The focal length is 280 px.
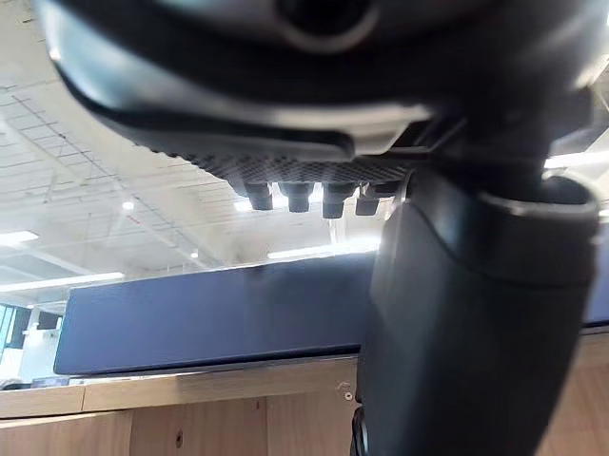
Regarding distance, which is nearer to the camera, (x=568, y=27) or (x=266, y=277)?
(x=568, y=27)

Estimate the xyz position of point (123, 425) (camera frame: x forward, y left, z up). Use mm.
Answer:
(181, 125, -117)

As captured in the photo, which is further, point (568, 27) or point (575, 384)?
point (575, 384)

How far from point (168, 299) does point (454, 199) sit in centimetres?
13.5

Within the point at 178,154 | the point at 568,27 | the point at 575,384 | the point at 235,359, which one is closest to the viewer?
the point at 568,27

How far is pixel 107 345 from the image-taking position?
0.132 metres

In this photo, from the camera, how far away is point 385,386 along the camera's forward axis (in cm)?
6.0

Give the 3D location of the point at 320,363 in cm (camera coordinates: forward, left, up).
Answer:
(16.6, -0.2, -7.0)

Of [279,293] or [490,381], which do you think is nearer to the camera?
[490,381]

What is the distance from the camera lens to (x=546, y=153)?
4.7cm

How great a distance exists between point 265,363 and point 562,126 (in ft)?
0.399

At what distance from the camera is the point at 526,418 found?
1.80 inches

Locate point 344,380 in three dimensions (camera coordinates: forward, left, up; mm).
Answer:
(170, -17, -82)

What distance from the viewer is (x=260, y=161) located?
6.6 cm

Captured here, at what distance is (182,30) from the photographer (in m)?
0.040

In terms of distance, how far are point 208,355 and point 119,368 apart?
4.4 cm

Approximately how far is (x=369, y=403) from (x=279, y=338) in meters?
0.064

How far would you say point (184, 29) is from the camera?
40mm

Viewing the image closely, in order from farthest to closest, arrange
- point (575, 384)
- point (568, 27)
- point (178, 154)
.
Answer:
point (575, 384) > point (178, 154) > point (568, 27)

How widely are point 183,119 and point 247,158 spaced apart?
0.052 ft

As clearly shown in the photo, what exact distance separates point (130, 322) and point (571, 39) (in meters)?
0.170

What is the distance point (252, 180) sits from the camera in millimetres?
83

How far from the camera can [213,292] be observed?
134mm
